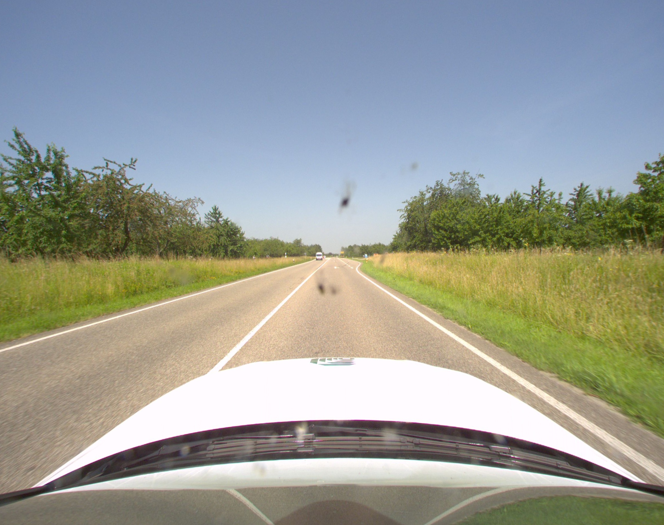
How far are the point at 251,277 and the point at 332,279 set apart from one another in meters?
6.44

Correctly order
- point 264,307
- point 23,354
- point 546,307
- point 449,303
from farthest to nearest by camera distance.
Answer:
point 264,307 > point 449,303 > point 546,307 > point 23,354

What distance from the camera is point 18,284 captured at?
7.77 meters

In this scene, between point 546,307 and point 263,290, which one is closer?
point 546,307

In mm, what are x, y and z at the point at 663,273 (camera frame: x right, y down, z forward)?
(6967, 215, 5828)

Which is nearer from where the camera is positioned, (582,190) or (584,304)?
(584,304)

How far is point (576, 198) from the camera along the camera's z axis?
35.4 meters

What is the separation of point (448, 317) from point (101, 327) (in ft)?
25.9

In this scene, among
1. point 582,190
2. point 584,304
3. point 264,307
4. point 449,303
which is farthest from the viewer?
point 582,190

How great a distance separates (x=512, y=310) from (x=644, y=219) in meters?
14.0

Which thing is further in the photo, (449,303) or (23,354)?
(449,303)

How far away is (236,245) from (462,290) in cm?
4130

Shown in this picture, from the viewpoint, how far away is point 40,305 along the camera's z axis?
785 cm

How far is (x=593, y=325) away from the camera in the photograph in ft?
16.7

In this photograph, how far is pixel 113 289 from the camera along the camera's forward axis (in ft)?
34.1

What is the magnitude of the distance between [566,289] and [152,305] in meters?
11.8

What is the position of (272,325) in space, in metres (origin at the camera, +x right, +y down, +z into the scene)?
(-1.35, 1.39, 6.15)

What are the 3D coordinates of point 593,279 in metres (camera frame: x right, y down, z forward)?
(6.34, 0.39, 6.71)

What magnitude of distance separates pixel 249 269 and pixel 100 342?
22734 mm

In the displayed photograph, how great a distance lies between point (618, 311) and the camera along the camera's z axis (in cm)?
515

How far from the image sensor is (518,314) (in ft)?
22.4

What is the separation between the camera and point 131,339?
5121 millimetres

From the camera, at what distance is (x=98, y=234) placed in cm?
2142
